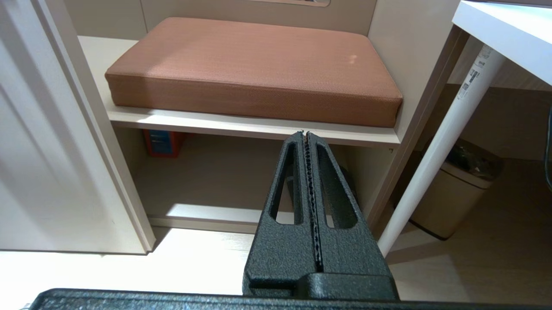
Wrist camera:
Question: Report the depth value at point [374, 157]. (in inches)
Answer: 31.7

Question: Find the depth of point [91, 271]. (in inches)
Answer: 31.3

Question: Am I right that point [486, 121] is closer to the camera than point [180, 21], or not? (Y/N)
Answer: N.

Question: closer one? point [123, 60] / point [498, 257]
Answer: point [123, 60]

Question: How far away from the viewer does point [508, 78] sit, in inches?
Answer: 40.9

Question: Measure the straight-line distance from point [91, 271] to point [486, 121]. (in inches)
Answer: 62.3

